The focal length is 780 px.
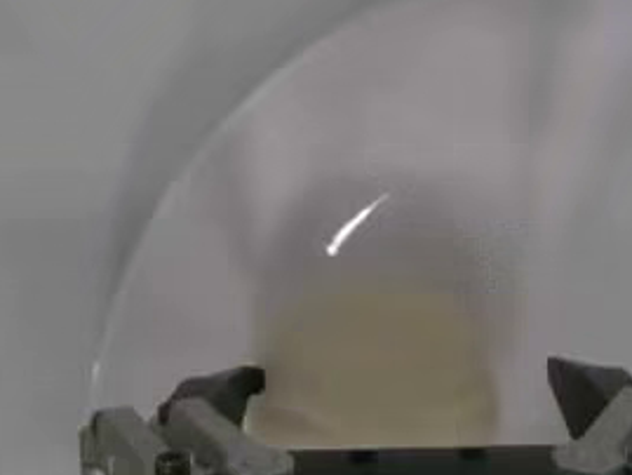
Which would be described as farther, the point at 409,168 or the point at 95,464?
the point at 409,168

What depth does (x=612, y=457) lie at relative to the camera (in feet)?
0.49

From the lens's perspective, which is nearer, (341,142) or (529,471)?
(529,471)

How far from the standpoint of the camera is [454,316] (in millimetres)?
260

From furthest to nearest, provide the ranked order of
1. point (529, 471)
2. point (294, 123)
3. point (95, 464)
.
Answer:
point (294, 123) > point (95, 464) > point (529, 471)

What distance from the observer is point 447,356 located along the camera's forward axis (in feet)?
0.85

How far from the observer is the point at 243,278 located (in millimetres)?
257

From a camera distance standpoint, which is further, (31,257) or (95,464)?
(31,257)

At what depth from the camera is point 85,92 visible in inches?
10.81

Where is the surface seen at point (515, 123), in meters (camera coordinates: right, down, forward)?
(0.068, -0.038, 0.257)

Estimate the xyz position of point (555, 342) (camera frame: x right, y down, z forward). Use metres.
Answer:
(0.082, 0.035, 0.260)

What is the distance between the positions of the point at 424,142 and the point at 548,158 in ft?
0.14

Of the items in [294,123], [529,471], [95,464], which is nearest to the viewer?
[529,471]

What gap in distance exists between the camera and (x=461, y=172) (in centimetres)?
25.9

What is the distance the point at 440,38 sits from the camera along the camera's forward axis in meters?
0.25

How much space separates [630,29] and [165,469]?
0.20m

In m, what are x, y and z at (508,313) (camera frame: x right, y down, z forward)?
(0.065, 0.026, 0.260)

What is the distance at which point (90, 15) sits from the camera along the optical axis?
275 millimetres

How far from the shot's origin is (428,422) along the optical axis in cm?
25.7

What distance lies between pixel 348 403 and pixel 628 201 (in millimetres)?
117

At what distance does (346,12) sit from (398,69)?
0.03 meters

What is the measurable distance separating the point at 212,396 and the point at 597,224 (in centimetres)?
14.3

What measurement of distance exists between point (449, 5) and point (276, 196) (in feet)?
0.28
